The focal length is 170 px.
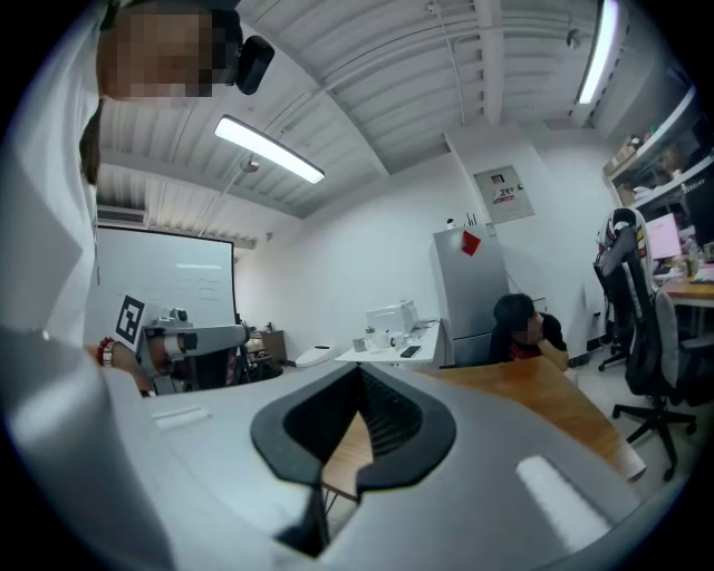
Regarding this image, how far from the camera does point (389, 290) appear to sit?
6.877 feet

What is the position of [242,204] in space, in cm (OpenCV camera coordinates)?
(-203.4, -134.9, 243.3)

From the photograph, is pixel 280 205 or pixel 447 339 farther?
pixel 280 205

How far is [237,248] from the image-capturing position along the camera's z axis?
3800 mm

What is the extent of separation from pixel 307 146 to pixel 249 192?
3.743 ft

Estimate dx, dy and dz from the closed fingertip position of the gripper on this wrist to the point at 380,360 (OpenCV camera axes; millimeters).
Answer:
(128, 392, 788)

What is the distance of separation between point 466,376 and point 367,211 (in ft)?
7.344

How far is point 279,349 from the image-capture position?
10.138ft

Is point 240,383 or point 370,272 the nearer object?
point 240,383

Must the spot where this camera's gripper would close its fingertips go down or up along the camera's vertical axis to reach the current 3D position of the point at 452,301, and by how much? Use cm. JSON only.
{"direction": "down", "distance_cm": 9.8}

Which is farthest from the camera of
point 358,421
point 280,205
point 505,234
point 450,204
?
point 280,205

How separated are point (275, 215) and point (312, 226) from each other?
3.193 ft

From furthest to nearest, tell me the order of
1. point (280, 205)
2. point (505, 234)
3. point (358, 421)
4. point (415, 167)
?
point (280, 205)
point (415, 167)
point (505, 234)
point (358, 421)

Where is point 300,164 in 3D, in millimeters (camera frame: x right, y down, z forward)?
(-600, -1198, 1459)

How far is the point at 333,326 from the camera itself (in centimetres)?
255.0

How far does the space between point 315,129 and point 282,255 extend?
2.390 m

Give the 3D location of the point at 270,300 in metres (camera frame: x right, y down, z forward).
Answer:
(-1.952, 0.407, 3.428)

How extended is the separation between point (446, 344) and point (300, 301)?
240.7cm

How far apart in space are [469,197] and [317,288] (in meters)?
2.486

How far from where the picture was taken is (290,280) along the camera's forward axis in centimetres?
308.1

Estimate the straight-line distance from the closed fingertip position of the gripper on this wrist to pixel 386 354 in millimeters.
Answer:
971

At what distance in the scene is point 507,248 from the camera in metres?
1.303

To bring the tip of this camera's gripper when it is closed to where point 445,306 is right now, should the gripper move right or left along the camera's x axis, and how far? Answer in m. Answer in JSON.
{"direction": "right", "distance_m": 0.713}

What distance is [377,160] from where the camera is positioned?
181.4 centimetres

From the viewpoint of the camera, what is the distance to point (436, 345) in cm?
97.0

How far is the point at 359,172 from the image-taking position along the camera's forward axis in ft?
7.254

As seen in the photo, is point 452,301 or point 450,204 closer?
point 452,301
